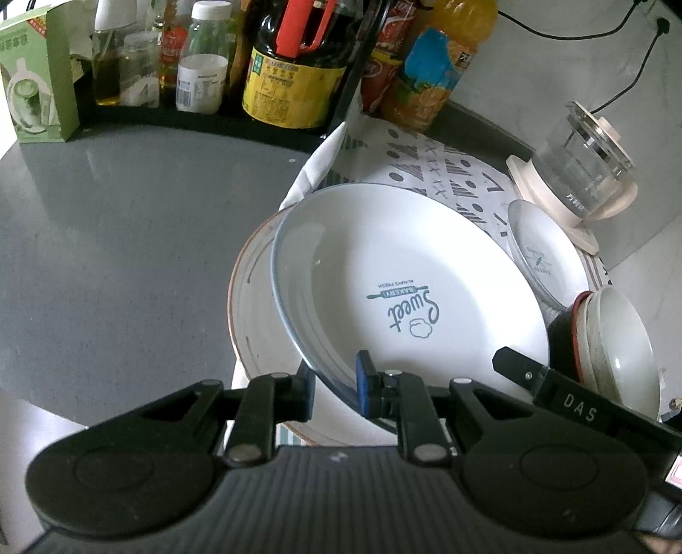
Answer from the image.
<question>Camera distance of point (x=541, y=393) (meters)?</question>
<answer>0.134 m</answer>
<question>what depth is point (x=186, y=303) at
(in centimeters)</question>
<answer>21.4 cm</answer>
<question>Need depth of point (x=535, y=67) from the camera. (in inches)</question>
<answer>14.4 in</answer>
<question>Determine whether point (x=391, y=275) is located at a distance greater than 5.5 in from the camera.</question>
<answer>yes</answer>
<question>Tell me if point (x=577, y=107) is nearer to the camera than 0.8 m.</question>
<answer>yes</answer>
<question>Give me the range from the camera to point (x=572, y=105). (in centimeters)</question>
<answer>34.7 cm</answer>
